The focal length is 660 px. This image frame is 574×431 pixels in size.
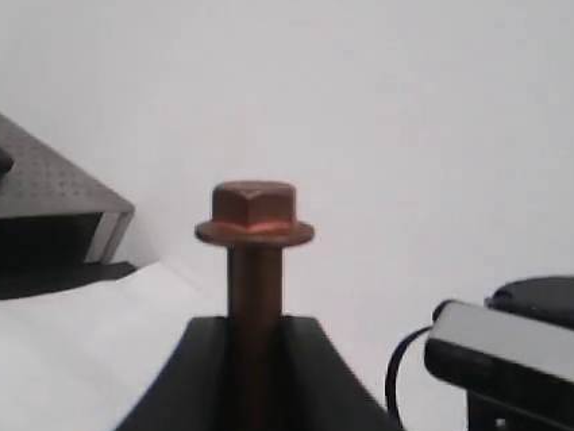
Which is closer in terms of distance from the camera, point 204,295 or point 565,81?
point 565,81

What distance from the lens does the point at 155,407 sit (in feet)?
0.281

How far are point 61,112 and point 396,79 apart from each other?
469mm

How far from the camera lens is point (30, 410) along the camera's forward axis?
1.656 feet

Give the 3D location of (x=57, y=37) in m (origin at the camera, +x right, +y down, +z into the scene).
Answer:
(-0.316, -0.246, 0.895)

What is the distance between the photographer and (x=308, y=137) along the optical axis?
77.3 cm

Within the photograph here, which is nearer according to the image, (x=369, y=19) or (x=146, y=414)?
(x=146, y=414)

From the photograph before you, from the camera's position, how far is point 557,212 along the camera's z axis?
0.682m

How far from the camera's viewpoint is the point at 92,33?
872 millimetres

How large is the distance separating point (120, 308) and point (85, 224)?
128 millimetres

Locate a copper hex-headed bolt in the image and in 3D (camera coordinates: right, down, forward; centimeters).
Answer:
(255, 254), at (-0.5, 0.6, 10.5)

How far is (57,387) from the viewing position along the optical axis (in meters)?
0.546

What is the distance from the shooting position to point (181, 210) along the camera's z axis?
850 mm

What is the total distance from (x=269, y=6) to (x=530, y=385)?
637 millimetres

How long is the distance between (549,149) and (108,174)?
0.543m

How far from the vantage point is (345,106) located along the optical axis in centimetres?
75.3

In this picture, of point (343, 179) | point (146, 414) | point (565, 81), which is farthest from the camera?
point (343, 179)

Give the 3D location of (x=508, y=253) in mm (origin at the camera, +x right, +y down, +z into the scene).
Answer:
(225, 38, 701)
